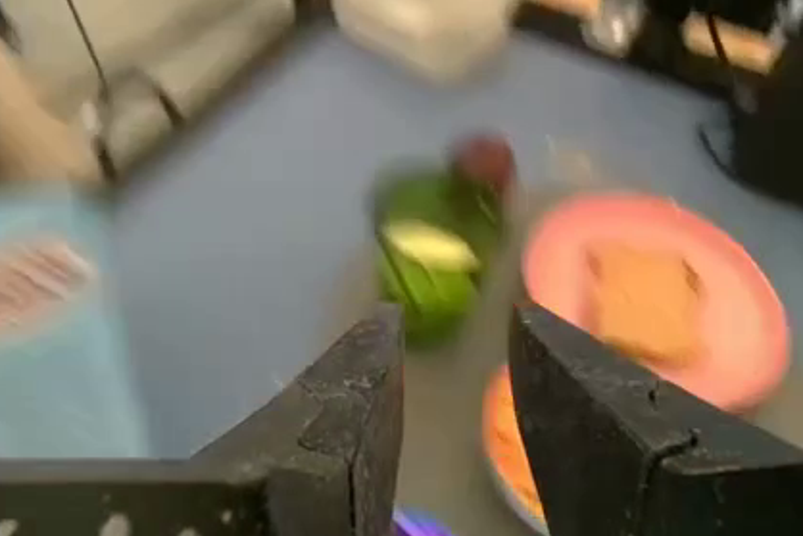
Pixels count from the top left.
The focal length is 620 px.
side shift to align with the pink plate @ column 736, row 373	22.2 centimeters right
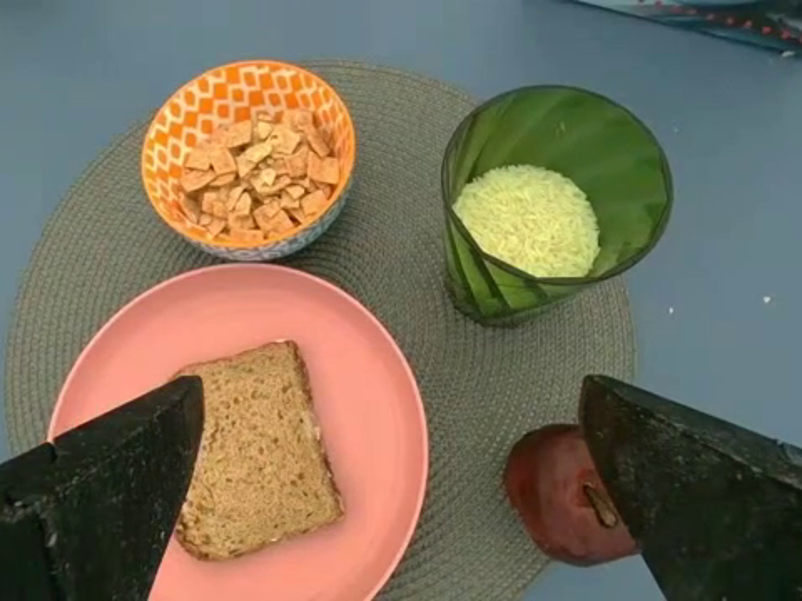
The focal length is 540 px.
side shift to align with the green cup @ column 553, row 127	8.7 centimeters right
